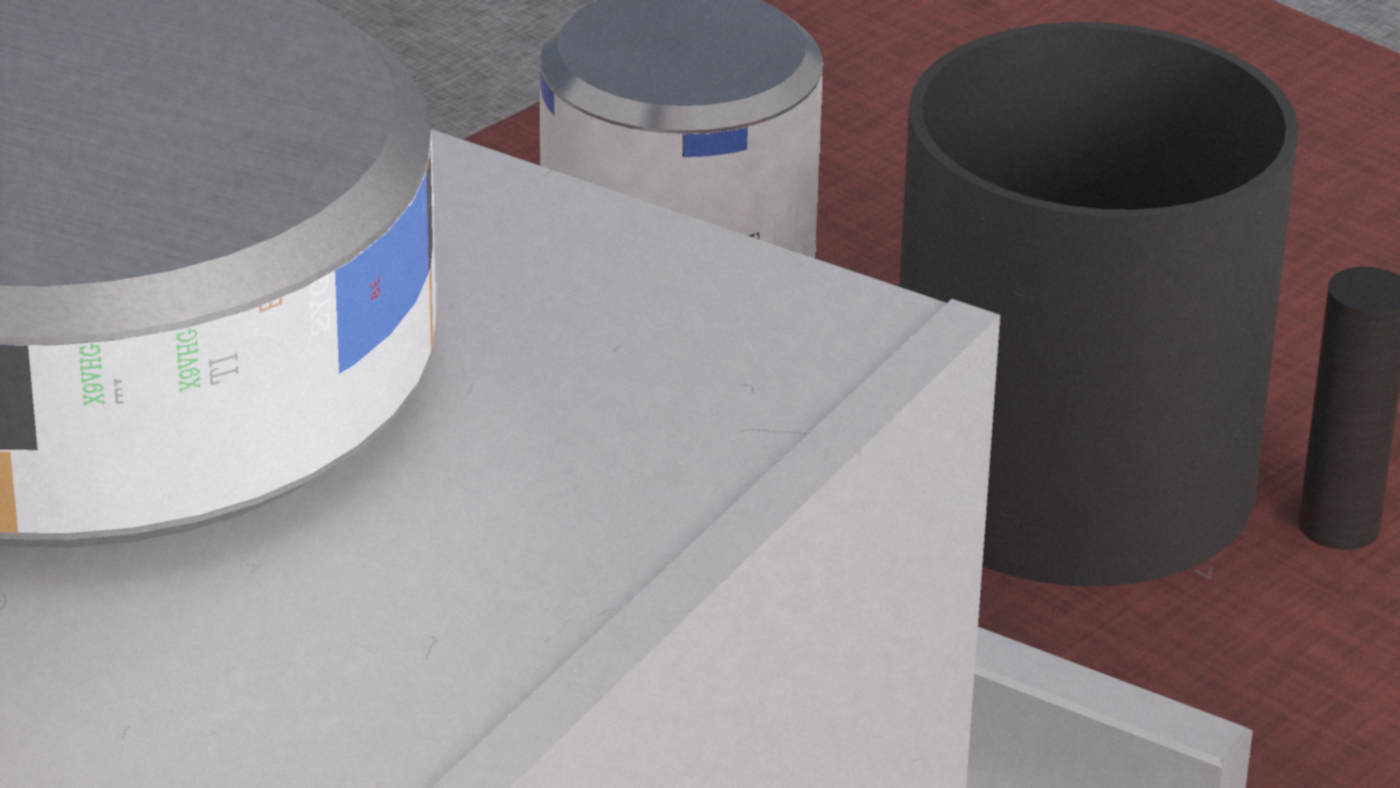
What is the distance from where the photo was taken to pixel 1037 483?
0.941m

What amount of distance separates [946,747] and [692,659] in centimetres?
8.7

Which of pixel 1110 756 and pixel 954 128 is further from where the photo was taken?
pixel 954 128

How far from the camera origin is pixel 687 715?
44.8 centimetres

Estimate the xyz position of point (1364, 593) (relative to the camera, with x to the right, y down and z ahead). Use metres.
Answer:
(0.160, 0.048, 0.955)

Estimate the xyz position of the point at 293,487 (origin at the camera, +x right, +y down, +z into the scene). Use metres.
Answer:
(-0.046, 0.011, 0.452)

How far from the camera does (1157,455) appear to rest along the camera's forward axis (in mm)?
937

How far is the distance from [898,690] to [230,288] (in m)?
0.113

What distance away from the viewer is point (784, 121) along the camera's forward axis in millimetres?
909

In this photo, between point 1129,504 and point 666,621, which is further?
point 1129,504

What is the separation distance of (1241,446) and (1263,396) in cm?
1.4

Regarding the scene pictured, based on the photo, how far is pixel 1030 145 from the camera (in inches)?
38.87

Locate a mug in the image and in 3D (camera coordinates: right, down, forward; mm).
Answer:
(1108, 292), at (94, -23, 909)

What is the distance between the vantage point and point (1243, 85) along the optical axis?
3.140 feet

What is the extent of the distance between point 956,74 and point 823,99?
0.191 metres

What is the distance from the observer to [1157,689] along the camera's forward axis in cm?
92.3

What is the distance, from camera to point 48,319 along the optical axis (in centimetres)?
42.8

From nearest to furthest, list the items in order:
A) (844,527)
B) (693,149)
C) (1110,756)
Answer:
1. (844,527)
2. (1110,756)
3. (693,149)
